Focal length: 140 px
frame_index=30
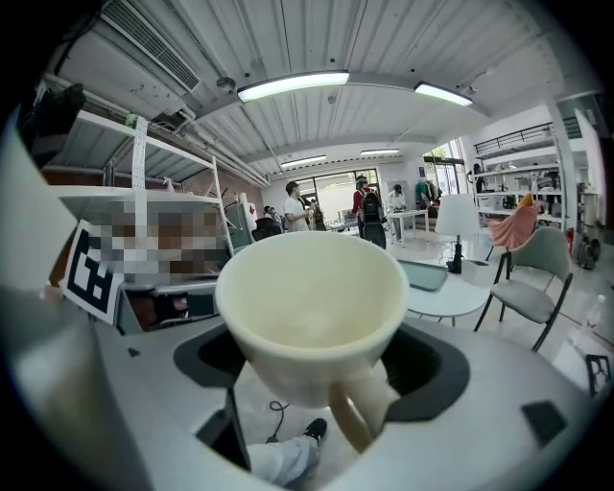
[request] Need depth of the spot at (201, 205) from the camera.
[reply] 1.43 m
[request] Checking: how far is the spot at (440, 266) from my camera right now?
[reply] 0.60 m
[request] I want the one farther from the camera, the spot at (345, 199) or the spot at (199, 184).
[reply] the spot at (345, 199)
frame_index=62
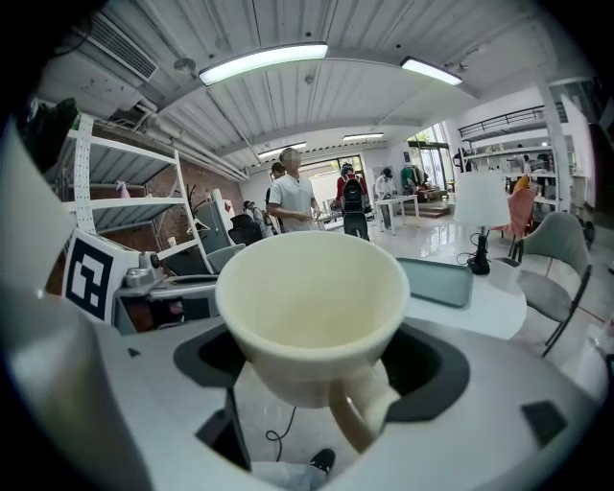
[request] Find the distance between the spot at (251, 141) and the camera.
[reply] 2.74 m
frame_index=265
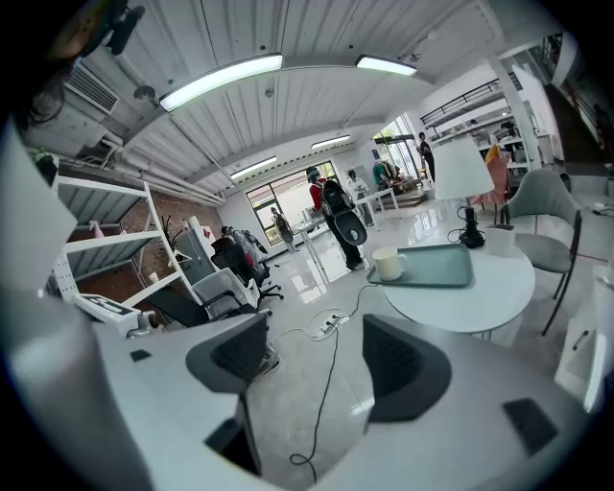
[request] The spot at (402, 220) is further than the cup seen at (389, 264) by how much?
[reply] 2.56 m
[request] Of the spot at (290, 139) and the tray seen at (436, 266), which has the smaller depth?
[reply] the tray seen at (436, 266)
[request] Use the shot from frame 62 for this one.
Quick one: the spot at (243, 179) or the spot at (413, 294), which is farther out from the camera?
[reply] the spot at (243, 179)
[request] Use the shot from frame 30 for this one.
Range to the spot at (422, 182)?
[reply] 4.60 m
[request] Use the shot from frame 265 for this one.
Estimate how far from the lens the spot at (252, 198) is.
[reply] 4.43 m
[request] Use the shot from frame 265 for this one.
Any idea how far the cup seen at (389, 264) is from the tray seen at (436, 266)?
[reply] 0.18 m
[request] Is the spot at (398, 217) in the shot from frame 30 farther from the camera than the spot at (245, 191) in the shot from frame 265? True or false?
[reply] false
